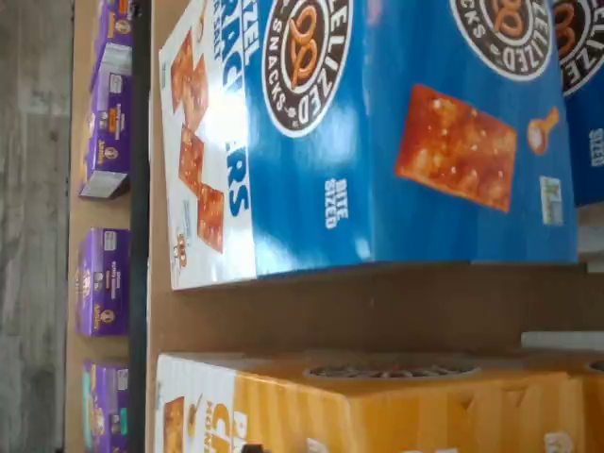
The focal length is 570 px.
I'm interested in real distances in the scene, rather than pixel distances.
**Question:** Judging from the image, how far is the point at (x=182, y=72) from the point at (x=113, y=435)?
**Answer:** ~0.573 meters

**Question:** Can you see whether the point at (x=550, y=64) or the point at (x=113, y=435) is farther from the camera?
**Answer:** the point at (x=113, y=435)

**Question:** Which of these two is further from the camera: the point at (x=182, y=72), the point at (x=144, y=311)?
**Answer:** the point at (x=144, y=311)

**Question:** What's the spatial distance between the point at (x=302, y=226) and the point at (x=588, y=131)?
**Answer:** ~0.123 meters

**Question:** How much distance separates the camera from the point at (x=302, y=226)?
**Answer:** ~0.171 meters

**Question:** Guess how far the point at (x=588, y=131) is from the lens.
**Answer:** ~0.217 meters

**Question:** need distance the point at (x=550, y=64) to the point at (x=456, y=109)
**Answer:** ~0.042 meters

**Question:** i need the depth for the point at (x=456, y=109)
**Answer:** ~0.146 meters

